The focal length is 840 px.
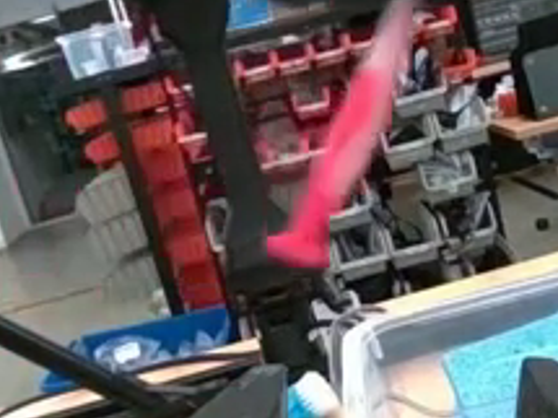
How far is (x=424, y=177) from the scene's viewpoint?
242.6cm

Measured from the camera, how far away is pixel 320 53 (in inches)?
94.81

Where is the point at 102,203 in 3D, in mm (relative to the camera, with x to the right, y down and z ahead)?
(-633, -16, 3059)

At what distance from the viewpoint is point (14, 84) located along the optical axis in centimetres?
542.3

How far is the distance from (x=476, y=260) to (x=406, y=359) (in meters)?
2.134

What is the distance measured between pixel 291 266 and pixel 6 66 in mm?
5010

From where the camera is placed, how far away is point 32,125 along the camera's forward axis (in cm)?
546.3

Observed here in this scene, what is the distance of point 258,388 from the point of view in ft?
0.313

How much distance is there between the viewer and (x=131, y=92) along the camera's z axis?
2801 millimetres

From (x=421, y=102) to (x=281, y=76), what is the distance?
0.413m

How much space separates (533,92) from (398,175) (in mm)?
453

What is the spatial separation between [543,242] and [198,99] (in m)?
2.701

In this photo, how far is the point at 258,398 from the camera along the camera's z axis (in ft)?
0.302

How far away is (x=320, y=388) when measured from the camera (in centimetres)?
71.3

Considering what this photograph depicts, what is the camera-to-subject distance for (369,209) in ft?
8.209

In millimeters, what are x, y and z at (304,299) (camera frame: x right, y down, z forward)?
(25, 86, 789)

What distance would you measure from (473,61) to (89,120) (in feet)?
4.250

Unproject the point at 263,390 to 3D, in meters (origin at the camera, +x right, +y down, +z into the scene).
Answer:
(-0.002, 0.021, 0.094)
